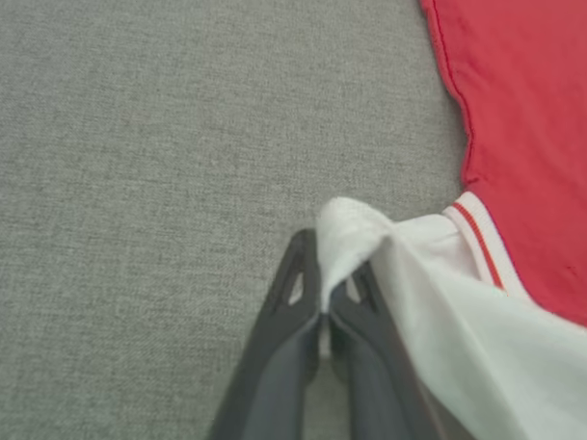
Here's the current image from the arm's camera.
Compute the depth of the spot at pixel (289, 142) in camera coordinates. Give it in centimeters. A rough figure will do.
19

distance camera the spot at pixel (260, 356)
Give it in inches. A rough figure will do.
3

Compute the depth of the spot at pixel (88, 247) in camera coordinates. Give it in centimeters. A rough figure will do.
15

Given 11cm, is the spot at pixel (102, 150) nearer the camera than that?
nope

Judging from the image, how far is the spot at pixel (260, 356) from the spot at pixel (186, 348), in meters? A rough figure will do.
0.08

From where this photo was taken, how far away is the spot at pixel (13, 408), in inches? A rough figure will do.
5

